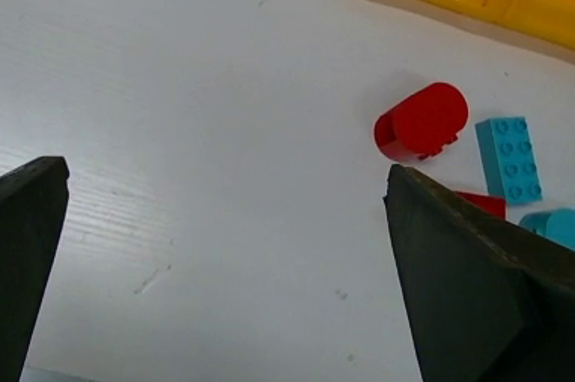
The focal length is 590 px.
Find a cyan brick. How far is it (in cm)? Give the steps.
Position in the image: (506, 149)
Edges: (500, 117), (518, 204)
Apparent size = √((518 − 500)² + (204 − 117)²) = 89 px
Physical size ≈ 6.4 cm
Distance from the camera = focal length × physical size ÷ apparent size = 590 × 6.4 ÷ 89 = 42.4 cm
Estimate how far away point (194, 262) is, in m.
0.38
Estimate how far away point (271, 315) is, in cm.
37.8
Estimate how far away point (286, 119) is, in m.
0.41
